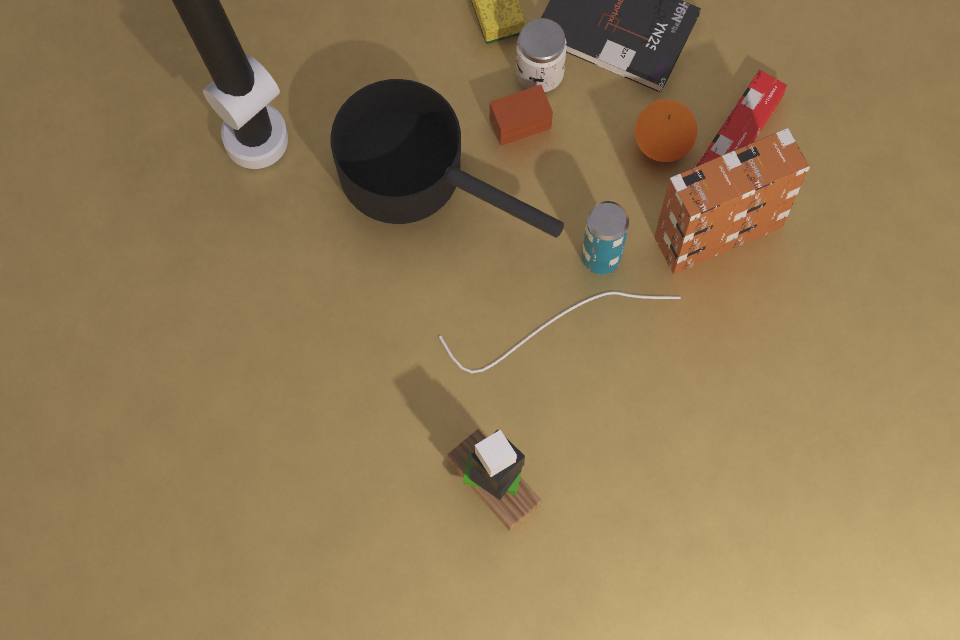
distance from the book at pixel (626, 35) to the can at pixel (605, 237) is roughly 0.4 meters
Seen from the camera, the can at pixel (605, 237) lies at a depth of 2.1 meters.
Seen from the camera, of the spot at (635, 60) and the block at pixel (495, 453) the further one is the spot at (635, 60).
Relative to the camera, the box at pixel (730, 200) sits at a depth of 2.1 meters.
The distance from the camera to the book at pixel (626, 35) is 2.3 meters.
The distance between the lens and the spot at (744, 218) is 2.2 meters.
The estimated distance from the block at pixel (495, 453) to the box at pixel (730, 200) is 0.4 meters.
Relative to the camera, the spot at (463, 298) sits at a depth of 2.2 meters.
